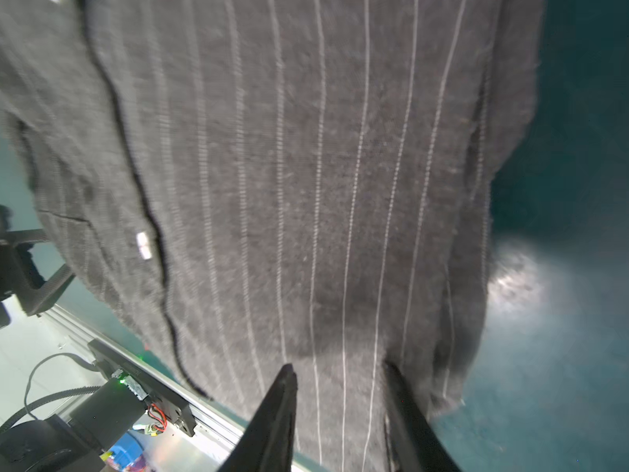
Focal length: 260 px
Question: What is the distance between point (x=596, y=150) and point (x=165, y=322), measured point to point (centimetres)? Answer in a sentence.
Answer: I get 17.4 centimetres.

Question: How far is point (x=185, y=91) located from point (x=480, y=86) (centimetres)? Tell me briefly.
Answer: ~7.7 centimetres

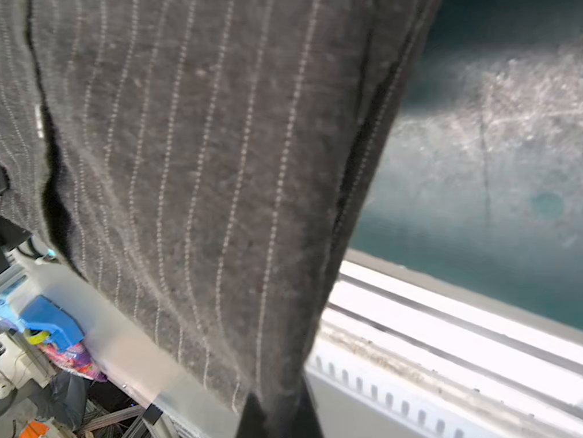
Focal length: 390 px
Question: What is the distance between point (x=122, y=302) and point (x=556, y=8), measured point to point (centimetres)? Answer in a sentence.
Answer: I get 17.9 centimetres.

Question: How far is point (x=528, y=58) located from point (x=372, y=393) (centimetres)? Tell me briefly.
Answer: ~22.8 centimetres

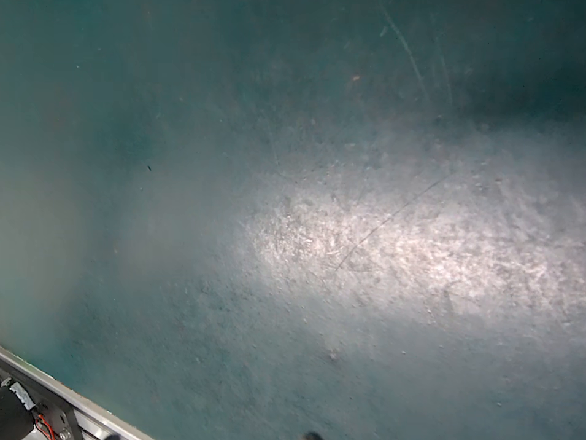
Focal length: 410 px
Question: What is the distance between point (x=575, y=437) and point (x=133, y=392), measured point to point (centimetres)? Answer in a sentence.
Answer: I get 27.7 centimetres.

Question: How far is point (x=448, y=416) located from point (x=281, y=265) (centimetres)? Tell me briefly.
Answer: ~9.0 centimetres

